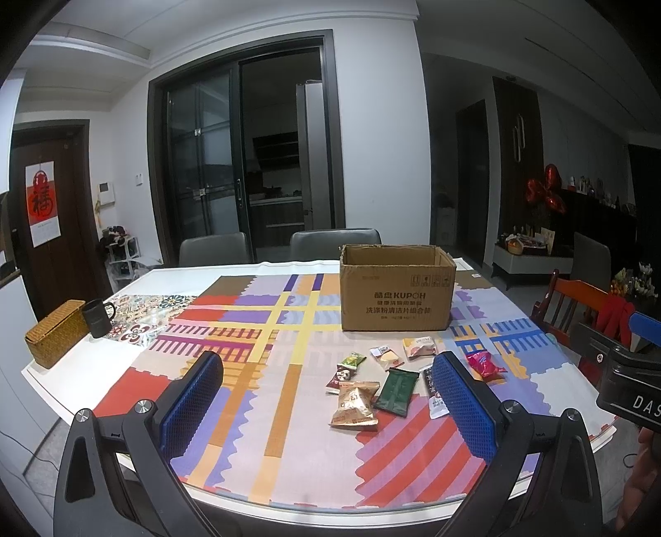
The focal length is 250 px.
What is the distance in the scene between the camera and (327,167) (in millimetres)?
1647

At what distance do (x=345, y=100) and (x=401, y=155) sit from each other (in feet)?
1.741

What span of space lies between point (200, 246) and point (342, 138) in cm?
111.3

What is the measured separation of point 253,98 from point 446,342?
3.951m

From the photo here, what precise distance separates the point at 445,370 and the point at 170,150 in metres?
2.363

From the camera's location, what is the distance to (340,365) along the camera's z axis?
1.412ft

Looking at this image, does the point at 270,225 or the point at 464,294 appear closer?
the point at 464,294

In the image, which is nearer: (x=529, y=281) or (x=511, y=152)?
(x=511, y=152)

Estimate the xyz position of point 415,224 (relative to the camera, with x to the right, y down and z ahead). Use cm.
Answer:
(61.4, -39.8, 167.3)

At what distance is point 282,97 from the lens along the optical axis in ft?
9.642

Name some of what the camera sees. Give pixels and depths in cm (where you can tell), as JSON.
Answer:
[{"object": "red paper hanging", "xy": [40, 203]}, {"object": "black housing", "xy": [632, 390]}, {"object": "open brown cardboard box", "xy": [398, 289], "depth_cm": 49.1}]

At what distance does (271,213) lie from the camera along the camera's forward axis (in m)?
3.709

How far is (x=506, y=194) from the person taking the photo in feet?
7.048

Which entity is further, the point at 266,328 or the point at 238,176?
the point at 238,176

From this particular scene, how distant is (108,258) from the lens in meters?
1.693

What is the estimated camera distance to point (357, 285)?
19.68 inches

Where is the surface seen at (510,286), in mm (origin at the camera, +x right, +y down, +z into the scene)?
(1947, 57, 2208)

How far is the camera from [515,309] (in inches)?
21.78
